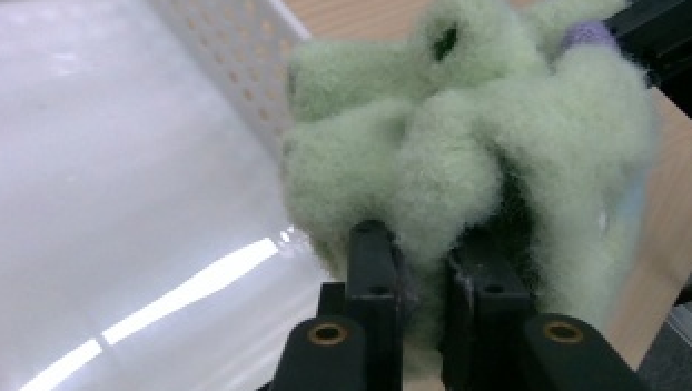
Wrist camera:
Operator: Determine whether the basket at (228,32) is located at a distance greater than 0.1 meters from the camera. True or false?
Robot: true
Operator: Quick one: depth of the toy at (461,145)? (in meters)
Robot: ~0.083 meters
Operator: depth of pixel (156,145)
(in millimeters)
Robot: ~268 millimeters
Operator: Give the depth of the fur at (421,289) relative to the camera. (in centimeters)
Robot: ~9.0 centimeters
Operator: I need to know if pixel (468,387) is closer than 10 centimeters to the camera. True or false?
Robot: true
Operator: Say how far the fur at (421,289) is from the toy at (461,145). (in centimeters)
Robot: ~2.8 centimeters
